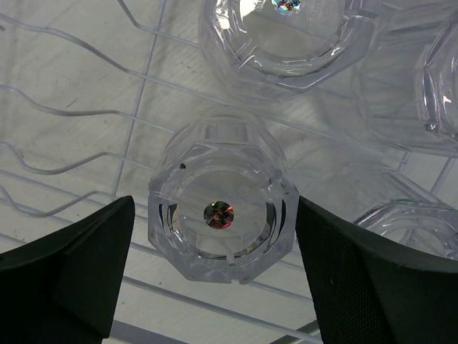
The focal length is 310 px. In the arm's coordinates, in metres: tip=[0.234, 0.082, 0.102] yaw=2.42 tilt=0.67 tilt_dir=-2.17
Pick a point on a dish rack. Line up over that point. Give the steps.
Dish rack: at (67, 127)
Spot straight below the gripper: (212, 198)
Error right in the image ≈ -0.125 m
Error up in the image ≈ 0.024 m
Image right, in the arm's axes = (cos(yaw), sin(yaw)) = (cos(2.42), sin(2.42)) = (-0.751, 0.661)
Image up, in the arm's axes = (-sin(yaw), cos(yaw)) = (-0.661, -0.751)
Move = error right × image right + error up × image up = -0.125 × (-0.751, 0.661) + 0.024 × (-0.661, -0.751) = (0.078, -0.101) m
Goal = tip + move = (0.234, 0.082) + (0.078, -0.101) = (0.312, -0.019) m
Length of the move = √(0.078² + (-0.101)²) = 0.128 m
Lined up already (within 0.02 m)? 0.128 ≥ 0.02, so no
